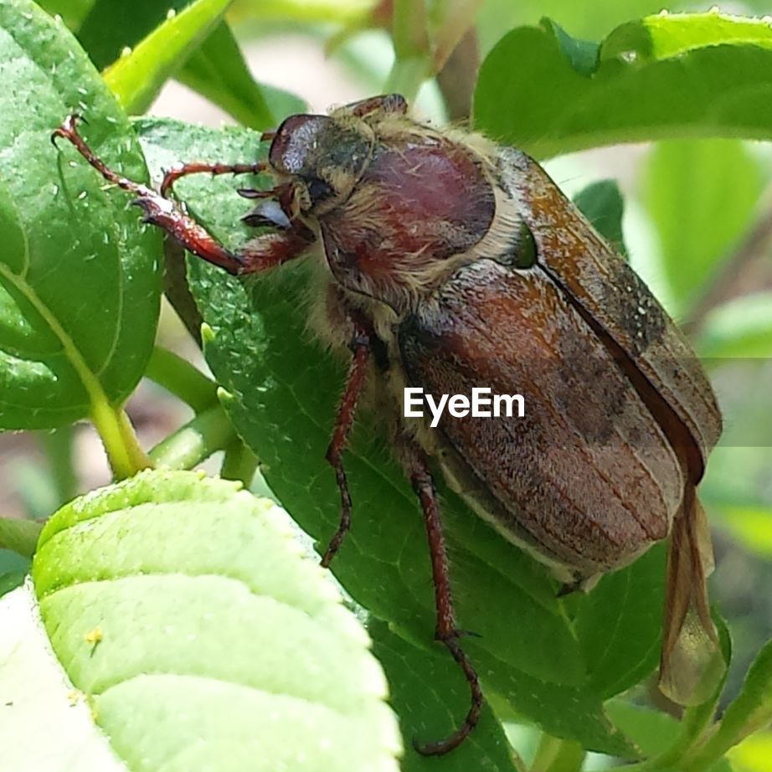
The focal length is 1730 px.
Prompt: how big is the insect at pixel 497,326 lengthwise
Response: 2.9 cm

Prompt: How far does the camera sit from the insect at pixel 497,326?
Response: 7.2 cm

